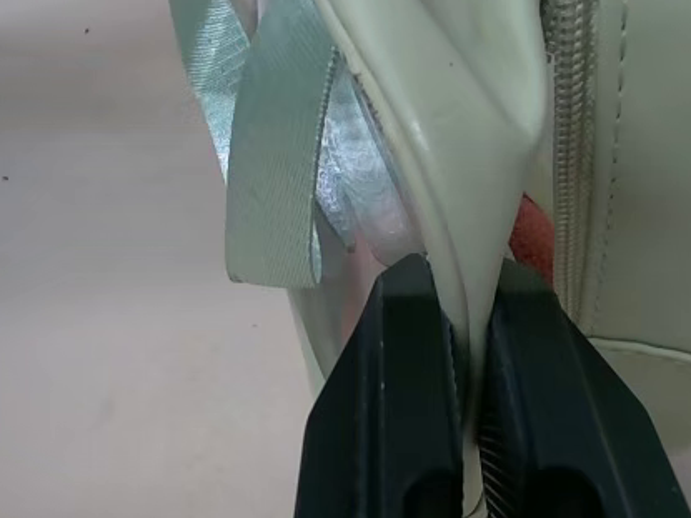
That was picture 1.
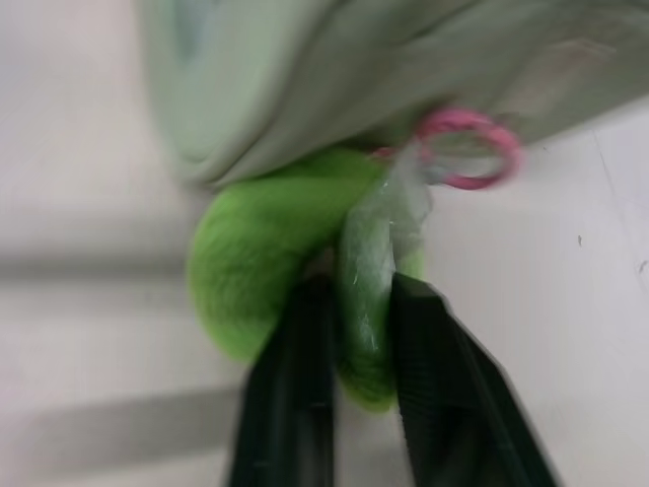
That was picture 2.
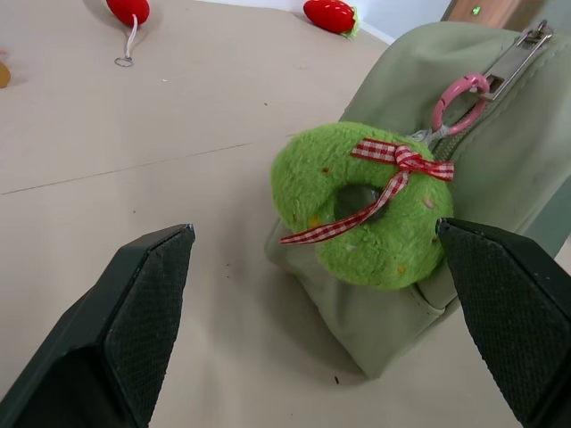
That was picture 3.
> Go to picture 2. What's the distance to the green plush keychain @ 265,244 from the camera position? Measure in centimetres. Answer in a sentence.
The z-distance from the camera to the green plush keychain @ 265,244 is 8.4 centimeters.
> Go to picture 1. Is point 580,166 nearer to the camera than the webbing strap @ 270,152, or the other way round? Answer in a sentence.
For the webbing strap @ 270,152 versus point 580,166, closer to the camera is point 580,166.
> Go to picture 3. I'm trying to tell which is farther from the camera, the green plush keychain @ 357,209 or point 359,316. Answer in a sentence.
Ranking the green plush keychain @ 357,209 and point 359,316 by depth, the farther comes out as point 359,316.
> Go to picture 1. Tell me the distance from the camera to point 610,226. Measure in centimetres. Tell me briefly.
Looking through the camera, point 610,226 is about 9.5 centimeters away.
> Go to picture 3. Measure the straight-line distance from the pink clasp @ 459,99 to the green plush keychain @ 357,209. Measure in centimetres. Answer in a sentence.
The vector from the pink clasp @ 459,99 to the green plush keychain @ 357,209 has a length of 5.6 centimeters.
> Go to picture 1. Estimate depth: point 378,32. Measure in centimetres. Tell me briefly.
Along the camera's viewing axis, point 378,32 is 7.4 centimeters out.
